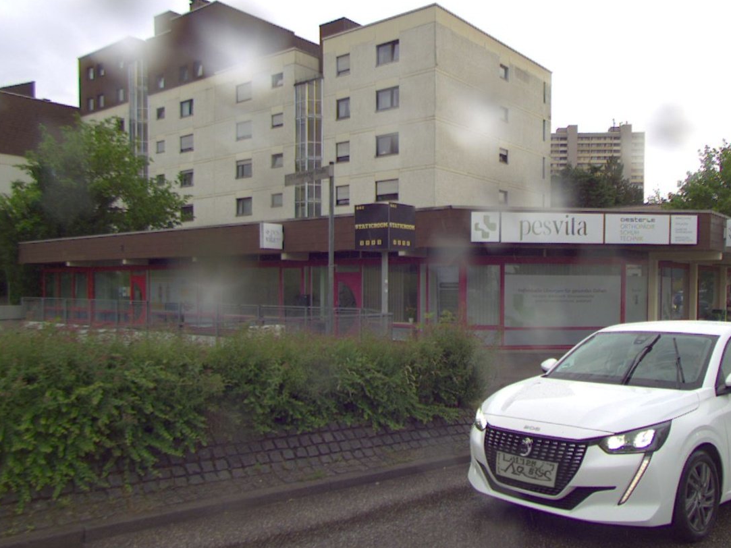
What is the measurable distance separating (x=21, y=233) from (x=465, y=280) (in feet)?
93.2

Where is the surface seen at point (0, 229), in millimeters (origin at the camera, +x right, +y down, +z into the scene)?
(-19412, -2239, 36391)

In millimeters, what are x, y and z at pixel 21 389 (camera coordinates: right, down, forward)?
(-2511, 816, 4954)

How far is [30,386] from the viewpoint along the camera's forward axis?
492 centimetres

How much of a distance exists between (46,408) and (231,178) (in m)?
47.3

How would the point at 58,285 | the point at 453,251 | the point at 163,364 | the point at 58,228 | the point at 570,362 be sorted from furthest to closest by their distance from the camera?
the point at 58,228
the point at 58,285
the point at 453,251
the point at 570,362
the point at 163,364

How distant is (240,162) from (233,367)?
45.9 m

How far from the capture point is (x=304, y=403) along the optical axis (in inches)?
251

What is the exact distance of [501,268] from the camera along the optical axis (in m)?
19.8

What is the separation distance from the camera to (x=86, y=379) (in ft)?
17.3

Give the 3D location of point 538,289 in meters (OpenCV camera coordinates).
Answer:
(5.19, 0.47, 19.91)

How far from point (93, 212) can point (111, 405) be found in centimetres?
3716

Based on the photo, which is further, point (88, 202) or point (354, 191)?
point (354, 191)

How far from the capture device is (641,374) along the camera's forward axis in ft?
16.6

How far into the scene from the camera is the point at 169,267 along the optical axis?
97.1 ft

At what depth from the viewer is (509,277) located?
19829 mm

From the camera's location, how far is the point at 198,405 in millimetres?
5700

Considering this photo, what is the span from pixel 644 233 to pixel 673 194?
29.2 m

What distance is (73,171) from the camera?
129 ft

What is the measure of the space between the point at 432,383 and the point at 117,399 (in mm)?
3529

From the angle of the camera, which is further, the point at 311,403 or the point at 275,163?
the point at 275,163

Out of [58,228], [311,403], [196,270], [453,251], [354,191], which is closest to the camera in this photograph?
[311,403]

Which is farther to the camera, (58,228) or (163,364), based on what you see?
(58,228)
